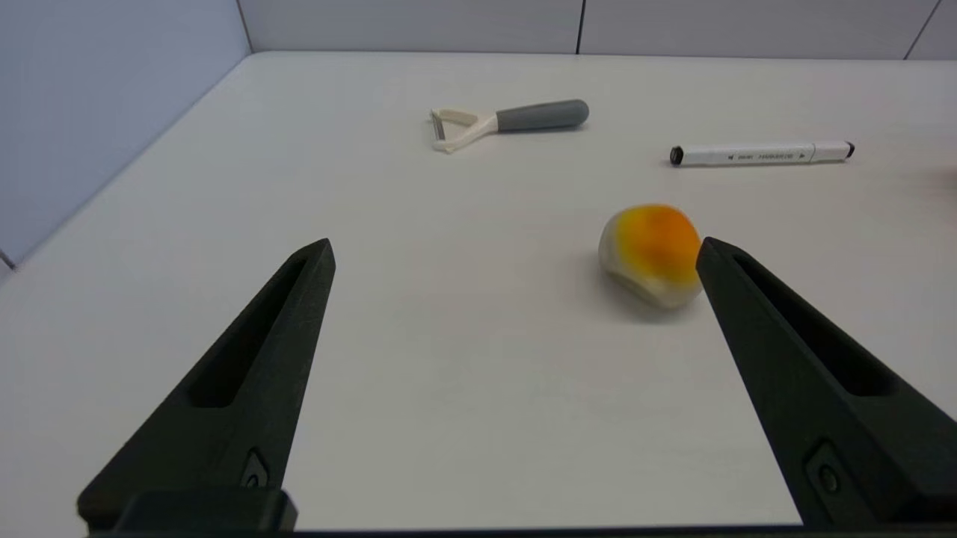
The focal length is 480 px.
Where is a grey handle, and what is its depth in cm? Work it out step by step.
Position in the image: (563, 113)
Opposite edges: (498, 121), (588, 111)
Span in pixels = √((588 - 498)² + (121 - 111)²) = 91 px
Real span ≈ 8.1 cm
Distance = focal length · real span / span in pixels = 480 · 8.1 / 91 = 42.7 cm
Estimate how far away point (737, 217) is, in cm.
34.6
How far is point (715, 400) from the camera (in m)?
0.23
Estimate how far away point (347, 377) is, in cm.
24.3
